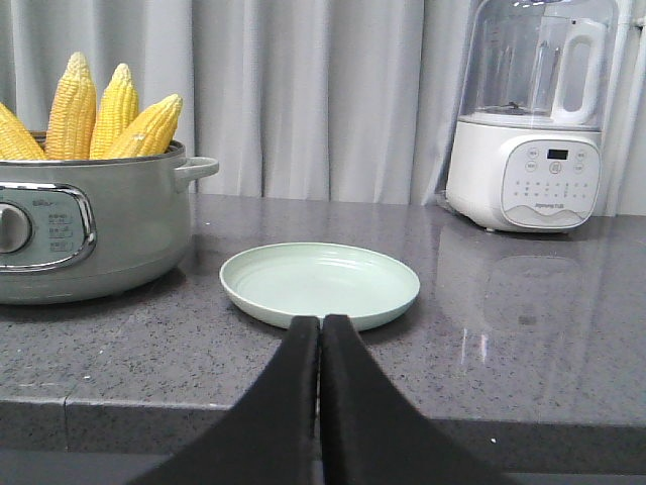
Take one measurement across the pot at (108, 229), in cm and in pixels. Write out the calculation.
True size ≈ 12.1 cm
Edges: (101, 160), (116, 292)
Apparent size = √((116 - 101)² + (292 - 160)²) = 133 px
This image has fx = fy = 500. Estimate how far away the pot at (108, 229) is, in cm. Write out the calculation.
Distance from the camera = focal length × true size / apparent size = 500 × 12.1 / 133 = 45.5 cm
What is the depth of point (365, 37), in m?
0.896
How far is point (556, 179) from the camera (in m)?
0.739
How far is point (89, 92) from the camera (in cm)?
57.4
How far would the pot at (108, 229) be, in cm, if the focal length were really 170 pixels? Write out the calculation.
Distance from the camera = focal length × true size / apparent size = 170 × 12.1 / 133 = 15.5 cm
